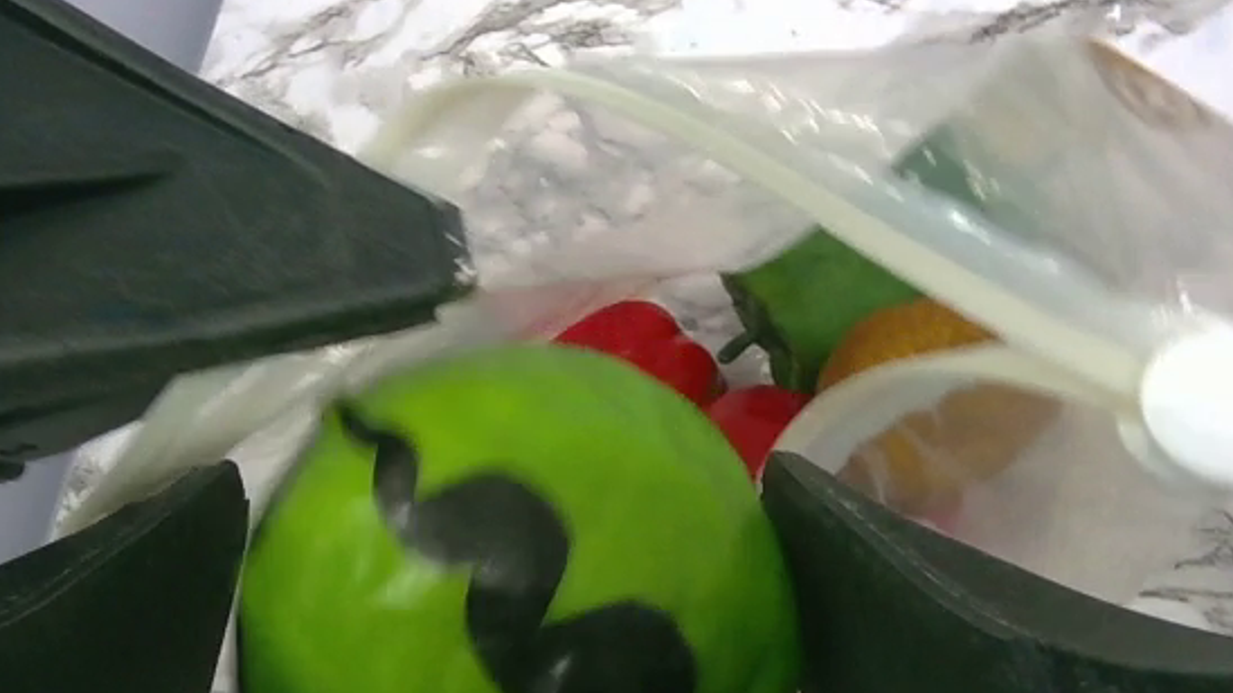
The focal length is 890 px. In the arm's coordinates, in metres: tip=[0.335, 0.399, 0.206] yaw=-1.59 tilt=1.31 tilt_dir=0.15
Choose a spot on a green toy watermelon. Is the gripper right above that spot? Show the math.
Green toy watermelon: pixel (518, 649)
Going straight down, the gripper lands at: (500, 479)
Error right in the image ≈ 0.028 m
Error up in the image ≈ -0.031 m
Image right, in the arm's axes = (cos(yaw), sin(yaw)) = (cos(-1.59), sin(-1.59)) = (-0.019, -1.000)
Image up, in the arm's axes = (-sin(yaw), cos(yaw)) = (1.000, -0.019)
Move = error right × image right + error up × image up = 0.028 × (-0.019, -1.000) + (-0.031) × (1.000, -0.019) = (-0.032, -0.027) m
New position = tip + move = (0.335, 0.399) + (-0.032, -0.027) = (0.303, 0.372) m
Distance to move = √((-0.032)² + (-0.027)²) = 0.042 m
Lined up (within 0.02 m)? 0.042 ≥ 0.02, so no
